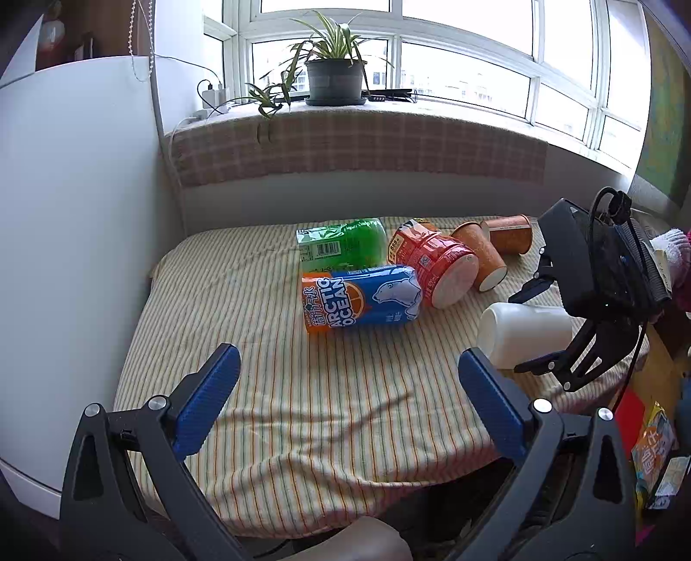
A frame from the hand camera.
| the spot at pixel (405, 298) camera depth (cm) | 26.2 |
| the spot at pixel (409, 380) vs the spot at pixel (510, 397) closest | spot at pixel (510, 397) |
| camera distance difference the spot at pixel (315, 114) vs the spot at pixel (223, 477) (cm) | 27.7 |
